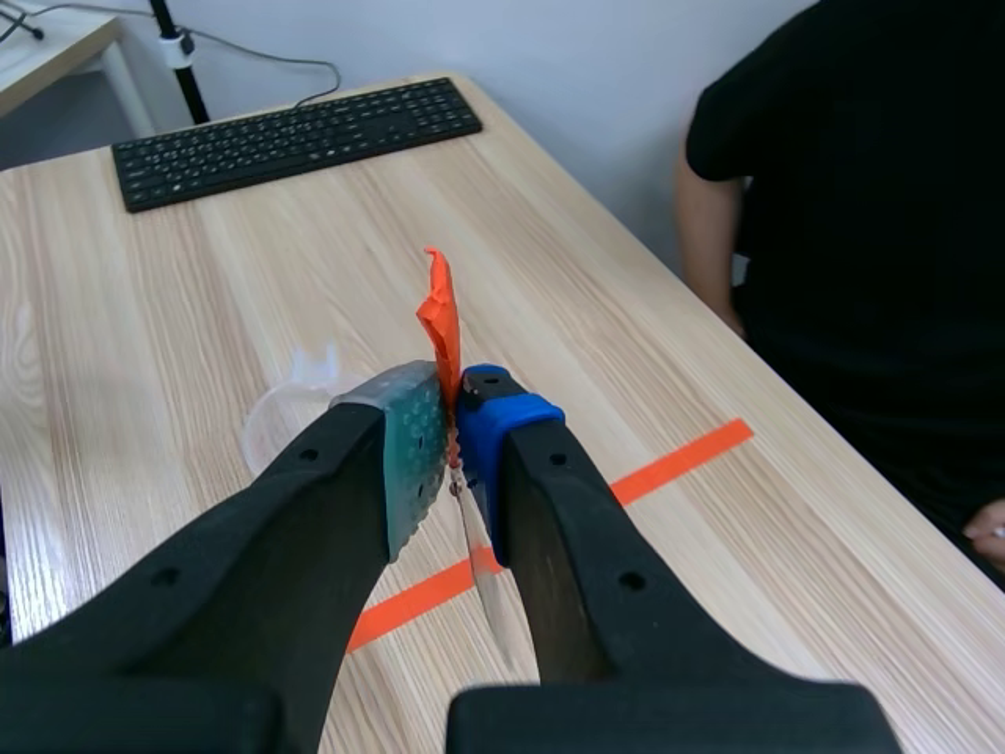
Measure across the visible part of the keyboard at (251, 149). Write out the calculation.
Real size: about 41.1 cm
Edges: (120, 179), (466, 100)
Size in the image = sqrt((466 - 120)^2 + (179 - 100)^2) = 355 px
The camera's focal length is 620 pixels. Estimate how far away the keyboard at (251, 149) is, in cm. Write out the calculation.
Depth = focal length * real size / size in the image = 620 * 41.1 / 355 = 71.8 cm
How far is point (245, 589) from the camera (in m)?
0.067
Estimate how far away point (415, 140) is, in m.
0.735
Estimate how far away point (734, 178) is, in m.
0.732
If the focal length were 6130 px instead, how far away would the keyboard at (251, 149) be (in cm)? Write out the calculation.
Depth = focal length * real size / size in the image = 6130 * 41.1 / 355 = 709.7 cm
